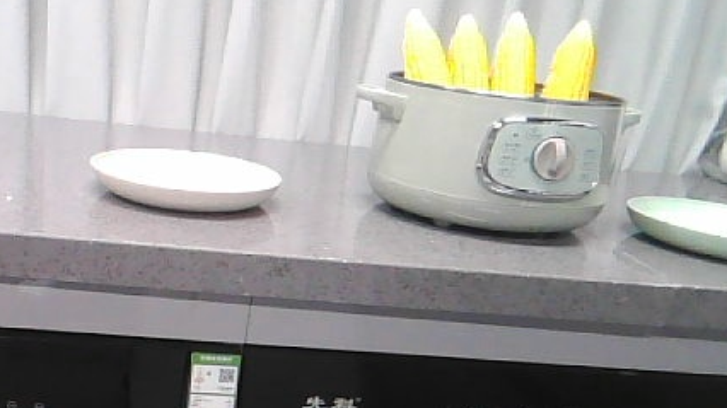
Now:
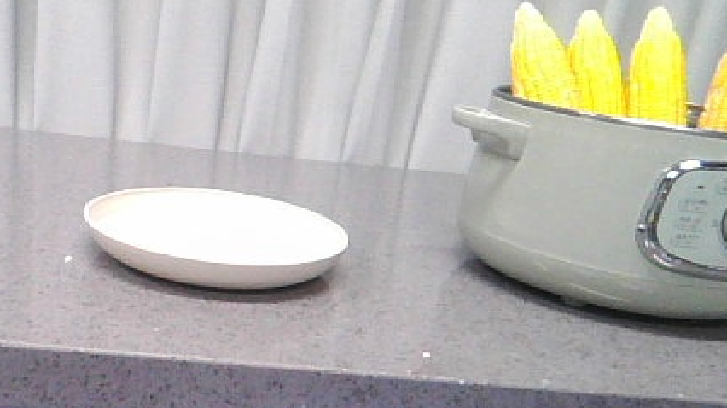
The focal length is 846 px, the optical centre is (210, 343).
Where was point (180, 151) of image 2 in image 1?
[163, 132]
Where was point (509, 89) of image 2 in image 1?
[401, 74]
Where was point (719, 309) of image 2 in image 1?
[538, 223]
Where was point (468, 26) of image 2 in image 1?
[394, 30]
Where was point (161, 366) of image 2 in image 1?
[146, 251]
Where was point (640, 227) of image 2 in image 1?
[478, 166]
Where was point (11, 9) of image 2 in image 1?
[26, 18]
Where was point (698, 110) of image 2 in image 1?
[541, 86]
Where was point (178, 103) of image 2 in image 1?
[162, 93]
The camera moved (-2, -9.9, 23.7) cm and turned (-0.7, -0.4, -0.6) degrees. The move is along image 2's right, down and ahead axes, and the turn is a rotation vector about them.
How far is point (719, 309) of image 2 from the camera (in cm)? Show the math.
Match in image 1: (538, 223)
Lens distortion: small
Without the rotation = (538, 223) rotated by (0.7, 0.4, 0.6) degrees = (547, 216)
Disparity in x = 547 - 719 = -172 px
Pixels from centre = 547 - 210 = 337 px
Depth = (focal length × move right - pixels from centre × move ahead) / disparity = (846 × (-2) - 337 × 23.7) / (-172) = (-1692 - 7986.9) / (-172) = -9678.9 / (-172) = 56.3 cm
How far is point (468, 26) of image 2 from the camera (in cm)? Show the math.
Match in image 1: (394, 30)
Lens distortion: small
Without the rotation = (394, 30) rotated by (0.7, 0.4, 0.6) degrees = (404, 20)
Disparity in x = 404 - 468 = -64 px
Pixels from centre = 404 - 210 = 194 px
Depth = (focal length × move right - pixels from centre × move ahead) / disparity = (846 × (-2) - 194 × 23.7) / (-64) = (-1692 - 4597.8) / (-64) = -6289.8 / (-64) = 98.3 cm
